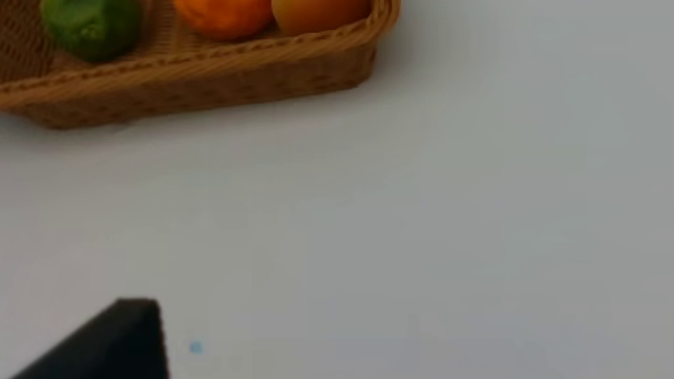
Would the gripper still be short of the basket at x=178, y=71 after advancing 20cm in the direction it points?
A) No B) Yes
B
Quick one: lateral offset from the jaws to the basket at x=178, y=71?
A) right by 15.0cm B) left by 15.0cm
B
